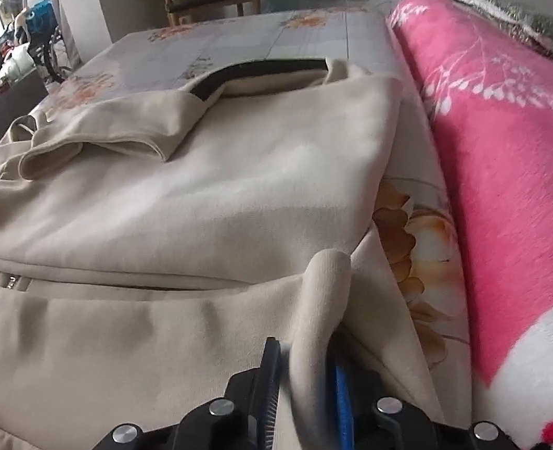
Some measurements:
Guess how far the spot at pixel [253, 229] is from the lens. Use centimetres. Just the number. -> 15.3
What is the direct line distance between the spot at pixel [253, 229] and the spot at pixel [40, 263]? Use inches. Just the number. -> 5.7
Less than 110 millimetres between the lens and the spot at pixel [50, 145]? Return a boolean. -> False
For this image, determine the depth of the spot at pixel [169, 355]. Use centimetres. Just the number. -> 13.2
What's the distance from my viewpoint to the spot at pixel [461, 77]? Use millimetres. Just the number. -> 261
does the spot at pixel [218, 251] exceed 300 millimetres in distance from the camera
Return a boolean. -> False
